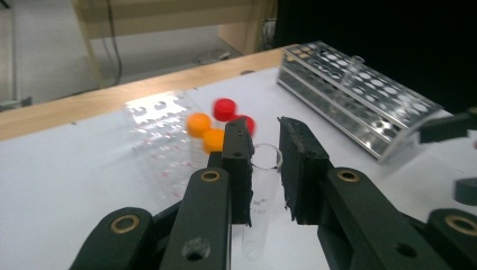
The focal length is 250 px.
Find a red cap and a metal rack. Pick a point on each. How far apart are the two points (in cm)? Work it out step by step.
Red cap: at (224, 105), depth ≈ 20.9 cm
Metal rack: at (372, 108), depth ≈ 33.6 cm
Gap in the image plane ≈ 19.8 cm
Depth gap = 33.6 − 20.9 = 12.7 cm
Distance = √(gap in the image plane² + depth gap²) = √(19.8² + 12.7²) = 23.5 cm
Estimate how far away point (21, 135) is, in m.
0.352
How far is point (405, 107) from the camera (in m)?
0.336
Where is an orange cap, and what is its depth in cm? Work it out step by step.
Position in the image: (199, 122)
Edge pixels: (187, 125), (209, 125)
Size in the image = 209 − 187 = 22 px
Actual size ≈ 1.8 cm
Depth = focal length × actual size / size in the image = 250 × 1.8 / 22 = 20.5 cm
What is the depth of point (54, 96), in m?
1.462
